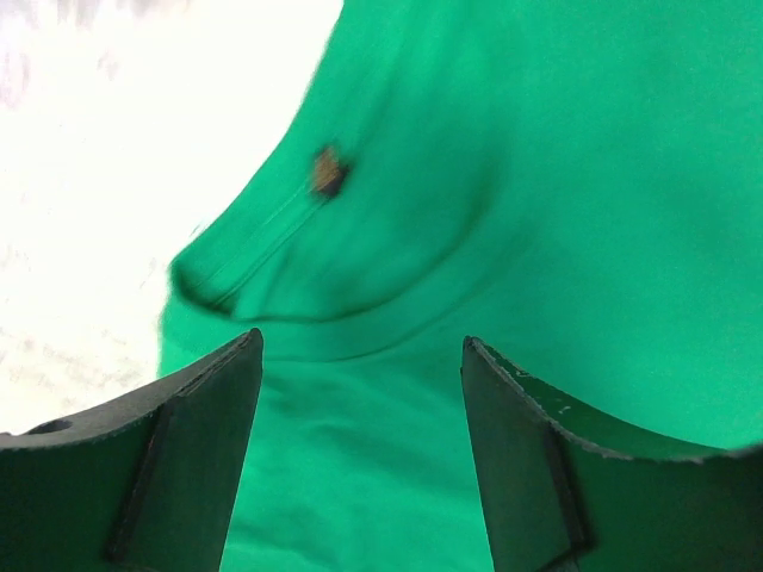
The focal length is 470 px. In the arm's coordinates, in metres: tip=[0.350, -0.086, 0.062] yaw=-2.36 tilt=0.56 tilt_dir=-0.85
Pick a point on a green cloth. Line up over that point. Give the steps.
Green cloth: pixel (550, 199)
Going straight down, the gripper lands at: (362, 299)
Error right in the image ≈ 0.071 m
Error up in the image ≈ 0.041 m
Image right, in the arm's axes = (cos(yaw), sin(yaw)) = (cos(-2.36), sin(-2.36)) = (-0.710, -0.704)
Image up, in the arm's axes = (-sin(yaw), cos(yaw)) = (0.704, -0.710)
Move = error right · image right + error up · image up = 0.071 · (-0.710, -0.704) + 0.041 · (0.704, -0.710) = (-0.022, -0.079) m
Goal = tip + move = (0.350, -0.086) + (-0.022, -0.079) = (0.328, -0.165) m
Distance to move = √((-0.022)² + (-0.079)²) = 0.082 m
Already lined up (within 0.02 m)? 0.082 ≥ 0.02, so no
